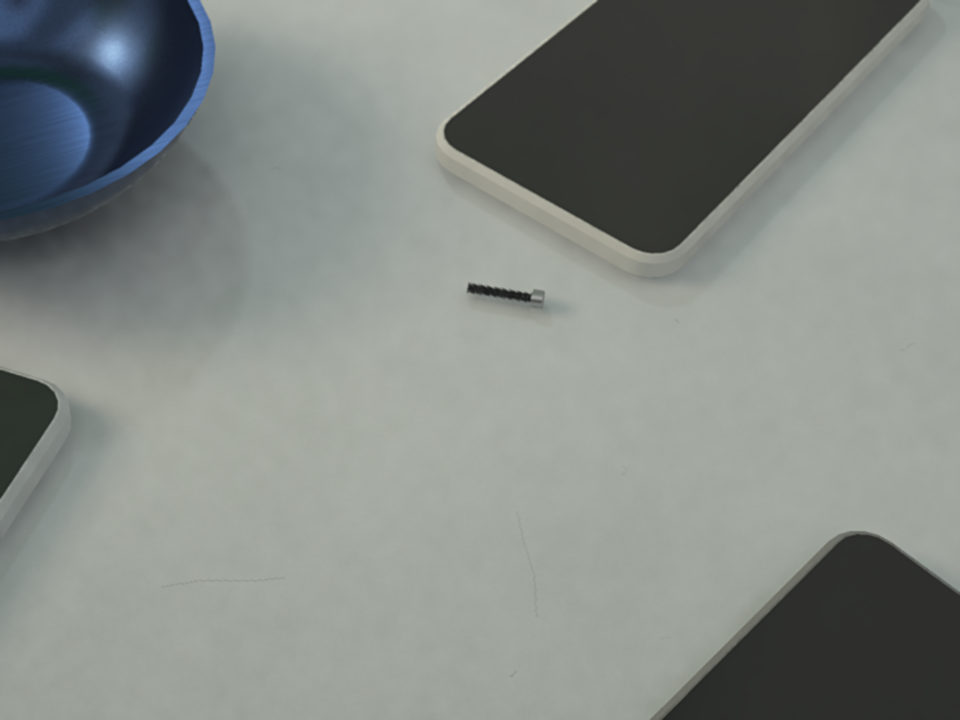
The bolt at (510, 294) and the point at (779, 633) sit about 11.1 cm from each other.
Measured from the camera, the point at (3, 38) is 42.4 cm away.
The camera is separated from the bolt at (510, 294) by 37.9 cm.
